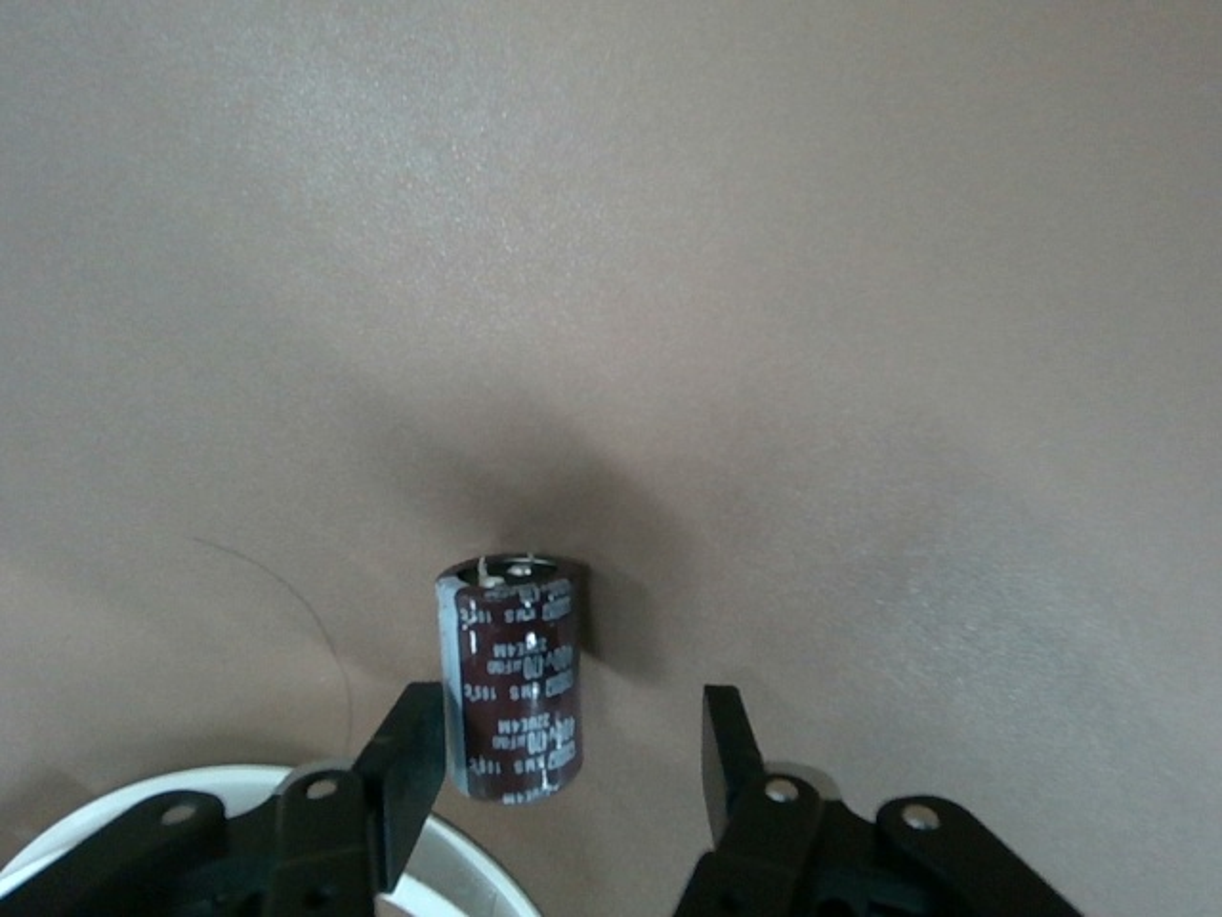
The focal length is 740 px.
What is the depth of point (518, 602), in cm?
14.5
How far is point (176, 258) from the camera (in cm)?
16.2
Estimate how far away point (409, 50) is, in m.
0.15
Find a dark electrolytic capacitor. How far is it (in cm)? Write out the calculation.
Location: (506, 606)
Edge pixels: (510, 554), (510, 803)
Size in pixels = 803 - 554 = 249 px
True size ≈ 5.1 cm
Distance = focal length · true size / size in pixels = 740 · 5.1 / 249 = 15.2 cm
